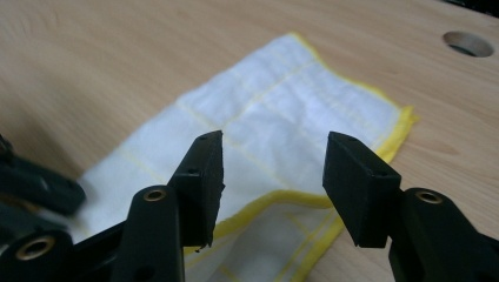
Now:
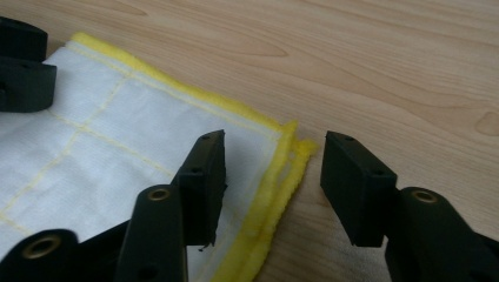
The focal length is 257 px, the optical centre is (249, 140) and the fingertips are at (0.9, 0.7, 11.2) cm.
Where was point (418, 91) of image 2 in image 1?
[481, 107]
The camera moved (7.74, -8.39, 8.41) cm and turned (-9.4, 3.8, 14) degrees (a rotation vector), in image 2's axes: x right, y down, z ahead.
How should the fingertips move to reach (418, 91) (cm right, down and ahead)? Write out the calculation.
In image 1: (481, 107)
Lens distortion: small
Corrected for the turn = (481, 107) rotated by (9.4, -3.8, -14) degrees = (443, 12)
Disparity in y = 12 - 91 = -79 px
Pixels from centre = 12 - 140 = -128 px
Depth = (focal length · move down - pixels from centre · move ahead) / disparity = (257 · (-8.39) - (-128) · 8.41) / (-79) = (-2156.23 - (-1076.48)) / (-79) = -1079.75 / (-79) = 13.7 cm
Right of the camera = (x - centre x) · depth / focal length = (418 - 249) · 13.7 / 257 = 9.0 cm
Down from the camera = (y - centre y) · depth / focal length = (91 - 140) · 13.7 / 257 = -2.6 cm
From the fingertips = (right, down, depth) - fingertips = (9.0, -2.6, 13.7) - (0.9, 0.7, 11.2) = (8.1, -3.3, 2.5) cm
Would closing now pinch that exact spot? no
